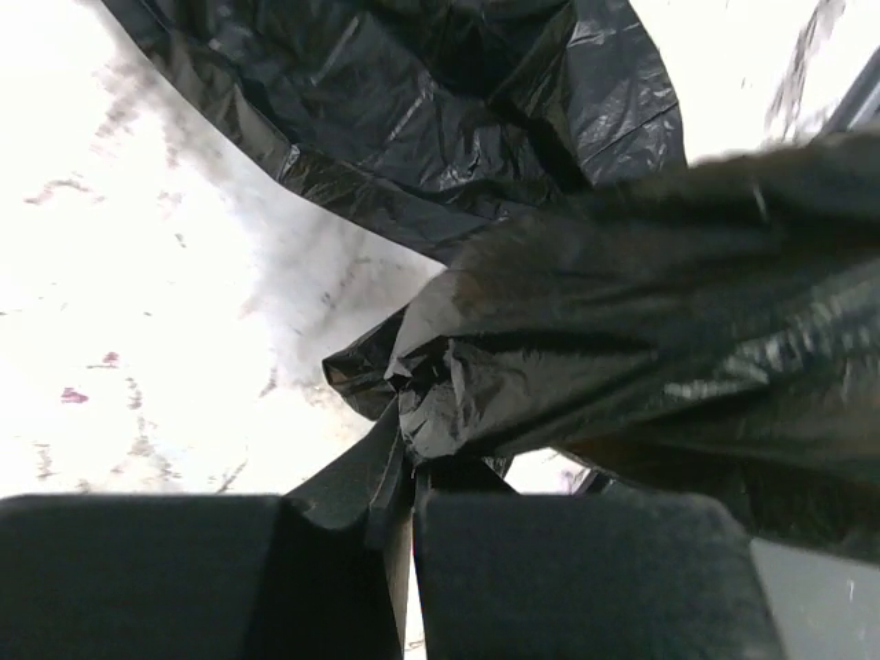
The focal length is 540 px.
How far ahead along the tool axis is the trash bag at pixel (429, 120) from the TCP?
around 11.0cm

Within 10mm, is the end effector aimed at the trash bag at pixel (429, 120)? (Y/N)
N

